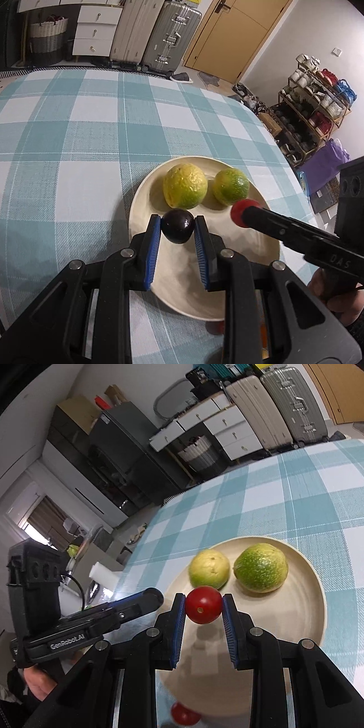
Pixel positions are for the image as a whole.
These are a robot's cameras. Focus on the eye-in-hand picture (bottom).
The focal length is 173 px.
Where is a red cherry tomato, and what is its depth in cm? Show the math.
Pixel: (203, 608)
Edges: (203, 586), (203, 624)
Span in pixels = 624 - 586 = 38 px
Real span ≈ 2.8 cm
Distance = focal length * real span / span in pixels = 173 * 2.8 / 38 = 12.7 cm
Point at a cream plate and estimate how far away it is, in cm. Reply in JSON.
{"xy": [301, 616], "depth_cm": 13.4}
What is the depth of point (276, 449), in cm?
142.3
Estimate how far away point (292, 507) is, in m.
0.23
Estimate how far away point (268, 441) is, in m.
1.38
